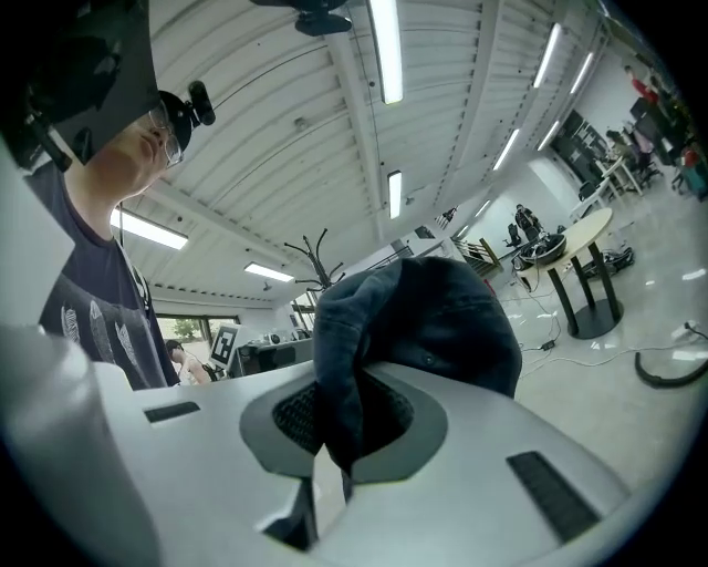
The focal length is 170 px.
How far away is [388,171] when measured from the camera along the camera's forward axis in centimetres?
240.8

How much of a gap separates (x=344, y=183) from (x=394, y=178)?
0.722 meters

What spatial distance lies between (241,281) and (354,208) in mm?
2803

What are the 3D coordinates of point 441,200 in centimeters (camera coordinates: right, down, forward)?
(243.8, -209.6, 394.9)

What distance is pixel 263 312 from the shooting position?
15.383 feet

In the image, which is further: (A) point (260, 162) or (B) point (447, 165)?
(B) point (447, 165)

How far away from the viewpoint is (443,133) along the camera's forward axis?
1974 millimetres

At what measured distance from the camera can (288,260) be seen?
3.148 metres

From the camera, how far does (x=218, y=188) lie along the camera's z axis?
1403 millimetres

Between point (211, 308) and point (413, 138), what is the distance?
5.076 m

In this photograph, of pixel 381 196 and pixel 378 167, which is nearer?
pixel 378 167

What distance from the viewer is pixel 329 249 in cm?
387.3

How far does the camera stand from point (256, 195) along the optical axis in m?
1.758

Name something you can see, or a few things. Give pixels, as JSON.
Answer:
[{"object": "cap", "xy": [426, 321]}]

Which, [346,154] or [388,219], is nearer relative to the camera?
[346,154]

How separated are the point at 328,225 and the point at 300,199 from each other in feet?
2.962

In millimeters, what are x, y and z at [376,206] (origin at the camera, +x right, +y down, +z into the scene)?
(468, -1334, 2924)

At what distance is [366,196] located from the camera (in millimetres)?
2770
